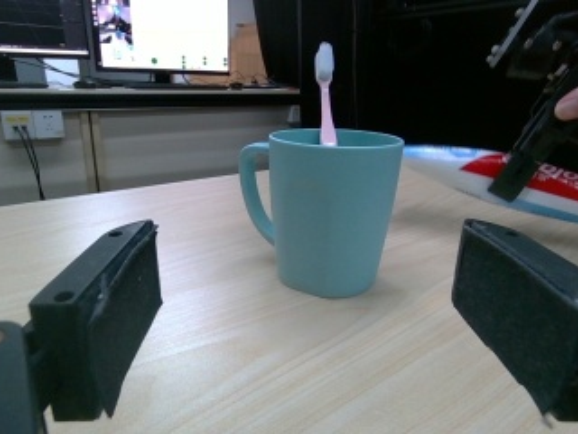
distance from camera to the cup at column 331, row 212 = 9.2 inches.
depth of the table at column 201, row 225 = 15.0 inches.
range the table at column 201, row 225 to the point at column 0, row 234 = 7.0 inches.
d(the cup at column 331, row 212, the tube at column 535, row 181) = 8.5 inches.
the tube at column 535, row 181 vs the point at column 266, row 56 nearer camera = The tube at column 535, row 181.
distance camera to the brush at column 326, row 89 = 12.0 inches.
